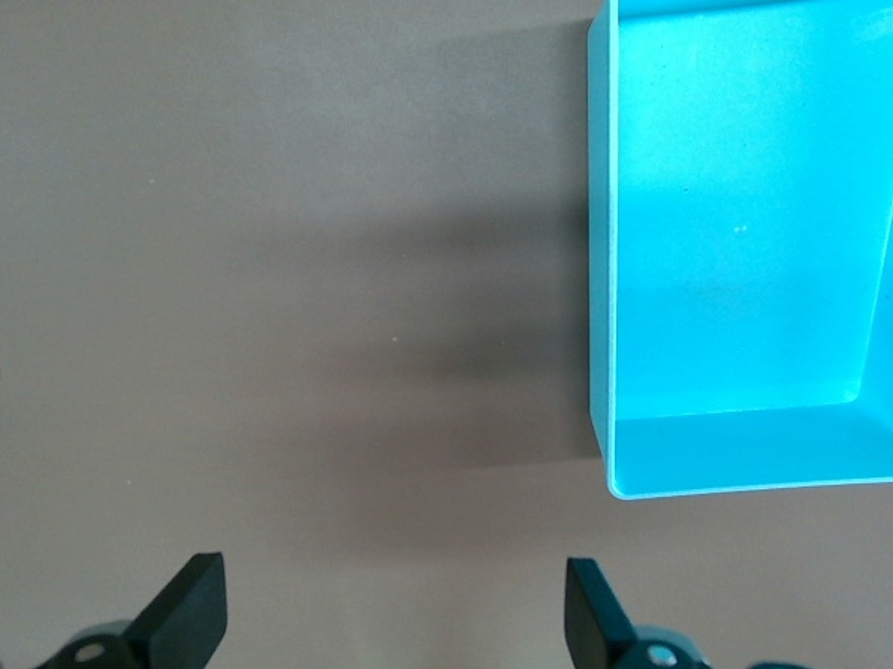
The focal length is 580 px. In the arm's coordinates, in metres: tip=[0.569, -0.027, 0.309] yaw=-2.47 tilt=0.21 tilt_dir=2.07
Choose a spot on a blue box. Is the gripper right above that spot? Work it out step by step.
Blue box: pixel (753, 160)
Going straight down, the gripper lands at: (434, 310)
Gap right in the image ≈ 0.232 m
Gap up in the image ≈ 0.109 m
Image right, in the arm's axes = (cos(yaw), sin(yaw)) = (cos(-2.47), sin(-2.47)) = (-0.783, -0.622)
Image up, in the arm's axes = (-sin(yaw), cos(yaw)) = (0.622, -0.783)
Move = gap right × image right + gap up × image up = 0.232 × (-0.783, -0.622) + 0.109 × (0.622, -0.783) = (-0.114, -0.230) m
Goal = tip + move = (0.569, -0.027) + (-0.114, -0.230) = (0.455, -0.257) m
Distance to move = √((-0.114)² + (-0.230)²) = 0.257 m
Lined up (within 0.02 m)? 0.257 ≥ 0.02, so no
